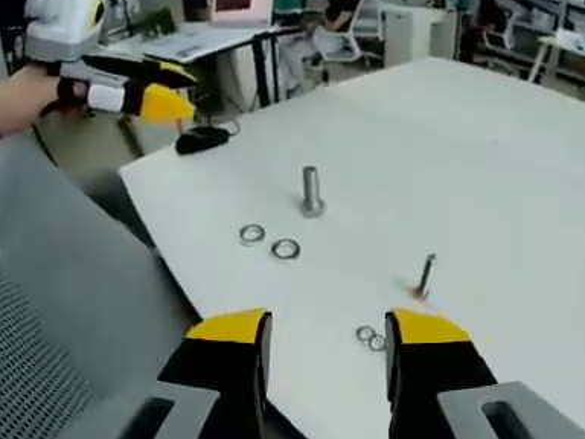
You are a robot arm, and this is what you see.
(1) Along the viewing direction, how far away is pixel (242, 171) in cm?
Solution: 53.0 cm.
(2) please estimate depth for pixel (331, 336)
I need it in cm.
Solution: 29.0 cm.
(3) Pixel (242, 249) is how far from the camera in cm?
Solution: 39.1 cm.
(4) Can you tell how far pixel (264, 166) is from the camera in cm?
Solution: 53.4 cm.
(5) What depth would a depth sensor at the camera report for pixel (335, 291) in cm?
Solution: 32.9 cm.
(6) Judging from the image, how far is pixel (242, 171) from pixel (331, 336) in cm?
Solution: 32.8 cm.
(7) Which would the camera see as farther away: pixel (310, 35) or pixel (358, 241)?
Solution: Pixel (310, 35).
(8) Could you work out the distance between pixel (335, 291) and pixel (310, 35) in cm?
Solution: 273.5 cm.
